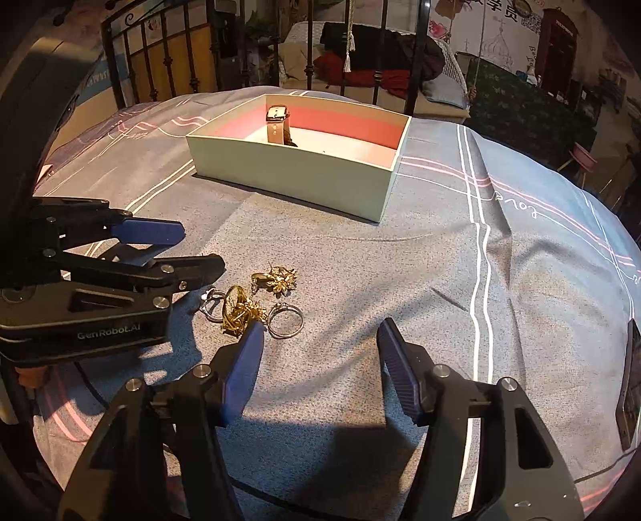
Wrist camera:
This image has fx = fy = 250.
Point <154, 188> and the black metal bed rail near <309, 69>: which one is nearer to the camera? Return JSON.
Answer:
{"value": "point <154, 188>"}
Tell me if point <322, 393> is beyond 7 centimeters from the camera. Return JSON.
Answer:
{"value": true}
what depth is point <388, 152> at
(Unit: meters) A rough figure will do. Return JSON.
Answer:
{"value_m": 0.27}
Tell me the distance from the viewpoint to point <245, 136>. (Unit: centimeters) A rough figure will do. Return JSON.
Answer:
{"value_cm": 28}
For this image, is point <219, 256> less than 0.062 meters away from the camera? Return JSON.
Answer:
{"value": false}
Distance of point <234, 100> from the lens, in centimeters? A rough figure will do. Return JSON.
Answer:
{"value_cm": 38}
